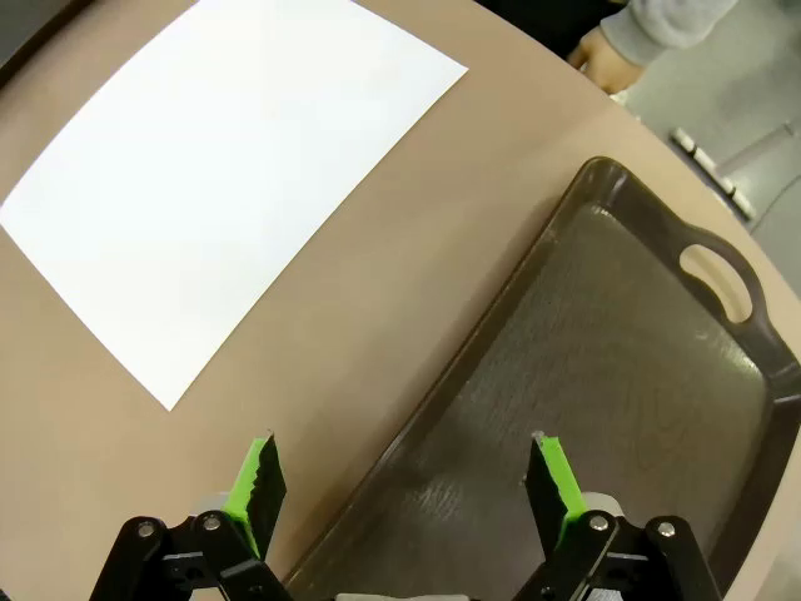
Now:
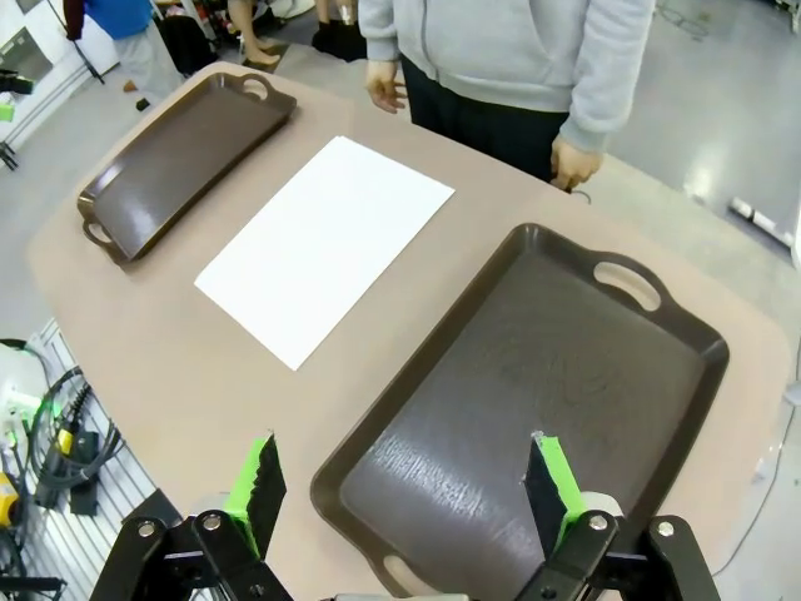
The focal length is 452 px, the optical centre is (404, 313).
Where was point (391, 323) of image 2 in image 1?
[356, 320]
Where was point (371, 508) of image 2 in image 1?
out of view
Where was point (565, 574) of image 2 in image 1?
on the gripper
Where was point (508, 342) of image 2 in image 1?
[565, 367]
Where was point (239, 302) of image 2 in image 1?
[63, 259]
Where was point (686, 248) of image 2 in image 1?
hidden
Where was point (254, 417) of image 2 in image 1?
[112, 496]
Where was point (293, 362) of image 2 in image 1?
[167, 396]
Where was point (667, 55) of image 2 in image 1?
out of view
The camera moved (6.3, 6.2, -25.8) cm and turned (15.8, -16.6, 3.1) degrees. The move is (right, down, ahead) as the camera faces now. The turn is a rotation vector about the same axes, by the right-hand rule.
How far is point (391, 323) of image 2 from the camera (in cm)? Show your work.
In image 1: (356, 320)
Lens distortion: small
With the camera's turn undone = (356, 320) rotated by (-15.8, 16.6, -3.1) degrees = (494, 449)
Disparity in y = 449 − 323 = 126 px
Pixels from centre = 449 − 313 = 136 px
Depth = (focal length × move down − pixels from centre × move ahead) ÷ disparity = (452 × 6.2 − 136 × (-25.8)) ÷ 126 = (2802.4 − (-3508.8)) ÷ 126 = 6311.2 ÷ 126 = 50.1 cm
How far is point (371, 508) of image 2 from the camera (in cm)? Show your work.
In image 1: out of view, so can't triangulate
Estimated depth ≈ 41.2 cm
